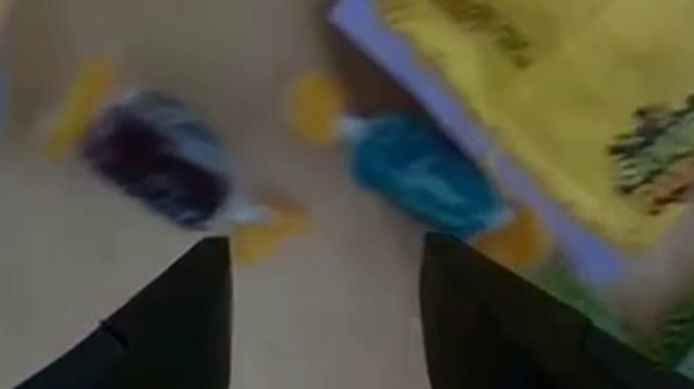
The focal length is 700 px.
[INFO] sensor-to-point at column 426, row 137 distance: 137 mm
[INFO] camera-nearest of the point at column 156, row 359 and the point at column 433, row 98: the point at column 156, row 359
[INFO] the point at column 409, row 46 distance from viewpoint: 129 mm
